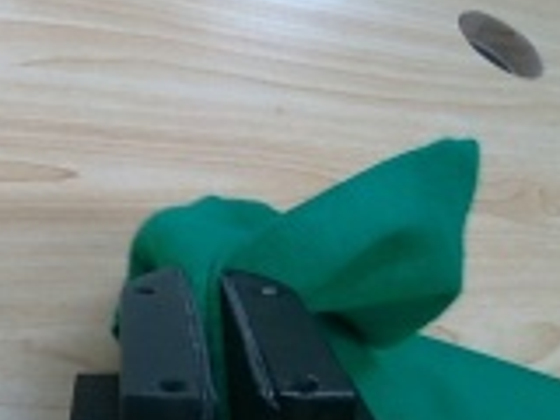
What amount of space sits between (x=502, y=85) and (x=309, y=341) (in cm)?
31.8

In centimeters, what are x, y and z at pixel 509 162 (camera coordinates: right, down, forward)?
(9.3, -1.8, 34.2)

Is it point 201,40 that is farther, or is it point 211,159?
point 201,40

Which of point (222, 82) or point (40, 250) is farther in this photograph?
point (222, 82)

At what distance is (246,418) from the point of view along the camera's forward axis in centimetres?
8.6

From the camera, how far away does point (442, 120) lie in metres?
0.339

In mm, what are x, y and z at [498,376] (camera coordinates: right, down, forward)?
(65, 51, 243)

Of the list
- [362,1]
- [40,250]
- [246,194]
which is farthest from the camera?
[362,1]

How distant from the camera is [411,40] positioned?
0.374m

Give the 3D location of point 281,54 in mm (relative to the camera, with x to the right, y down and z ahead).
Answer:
(-1, -61, 315)

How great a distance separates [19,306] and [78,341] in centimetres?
1.8

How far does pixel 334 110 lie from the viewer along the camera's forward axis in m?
0.307

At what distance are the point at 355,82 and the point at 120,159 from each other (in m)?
0.127

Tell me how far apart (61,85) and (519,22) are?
28.4 centimetres

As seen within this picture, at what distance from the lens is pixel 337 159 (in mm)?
288

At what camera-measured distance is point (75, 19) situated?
268mm

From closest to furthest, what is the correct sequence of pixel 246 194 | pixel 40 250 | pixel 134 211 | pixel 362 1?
1. pixel 40 250
2. pixel 134 211
3. pixel 246 194
4. pixel 362 1

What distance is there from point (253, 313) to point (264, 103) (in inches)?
7.68

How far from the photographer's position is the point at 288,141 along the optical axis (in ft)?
0.918

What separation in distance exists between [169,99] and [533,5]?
0.906 feet

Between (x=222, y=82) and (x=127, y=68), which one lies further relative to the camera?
(x=222, y=82)

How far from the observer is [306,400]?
79 mm

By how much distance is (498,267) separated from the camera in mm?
290
